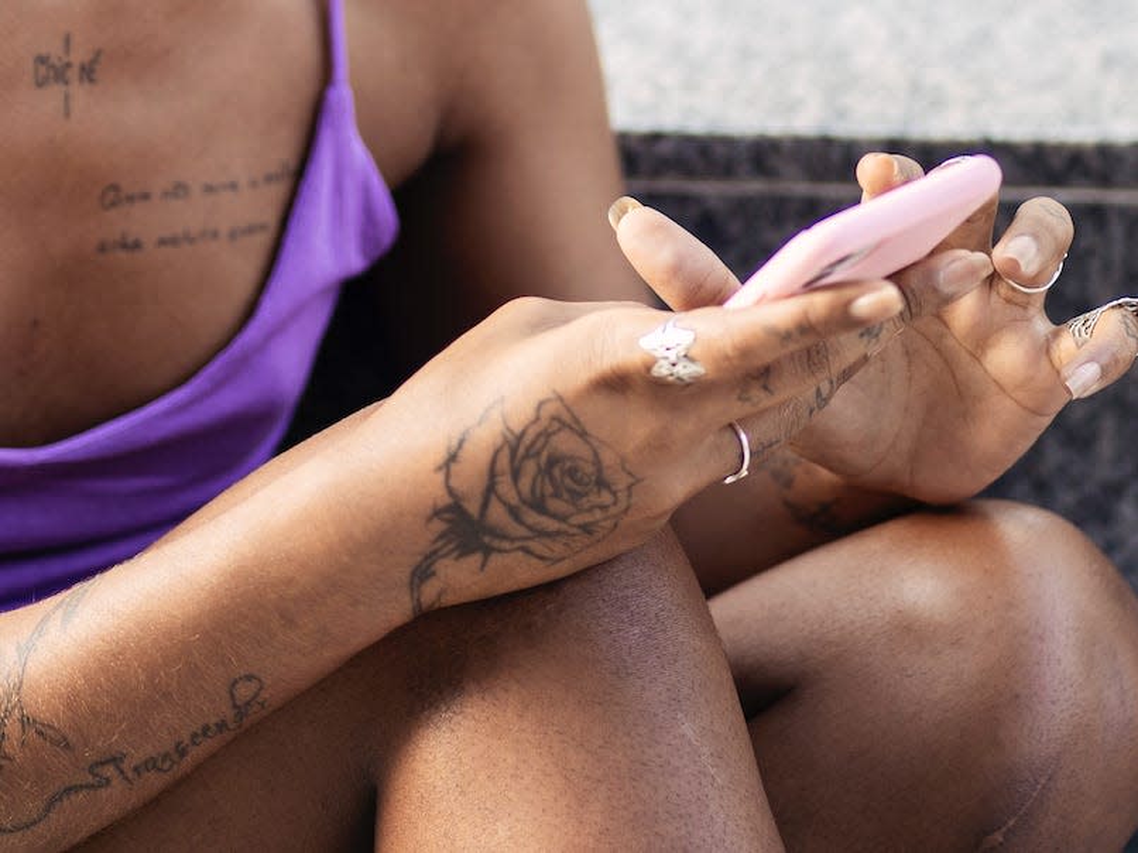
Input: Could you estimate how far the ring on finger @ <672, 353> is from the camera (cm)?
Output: about 66.4 cm
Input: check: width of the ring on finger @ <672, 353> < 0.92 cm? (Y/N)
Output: N
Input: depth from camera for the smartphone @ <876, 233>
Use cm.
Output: about 64.5 cm
